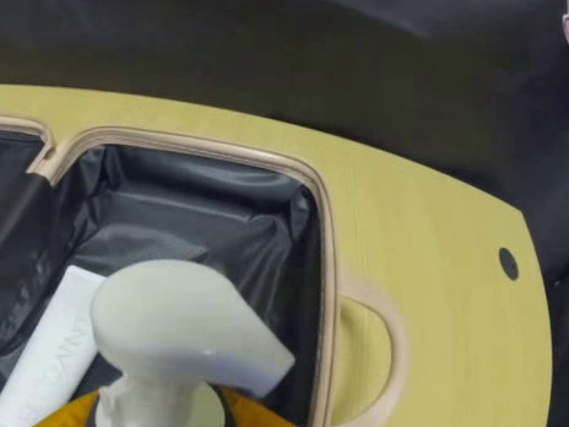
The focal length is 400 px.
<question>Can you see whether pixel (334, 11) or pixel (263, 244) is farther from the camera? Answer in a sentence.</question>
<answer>Pixel (334, 11) lies farther out.</answer>
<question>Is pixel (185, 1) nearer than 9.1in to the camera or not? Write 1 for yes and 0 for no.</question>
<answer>0</answer>
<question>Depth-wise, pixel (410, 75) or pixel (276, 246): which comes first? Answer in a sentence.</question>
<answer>Pixel (276, 246) is in front.</answer>
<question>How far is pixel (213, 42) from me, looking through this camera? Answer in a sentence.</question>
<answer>It's about 19.8in away.</answer>
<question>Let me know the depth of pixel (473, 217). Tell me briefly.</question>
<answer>Roughly 19.8in.</answer>
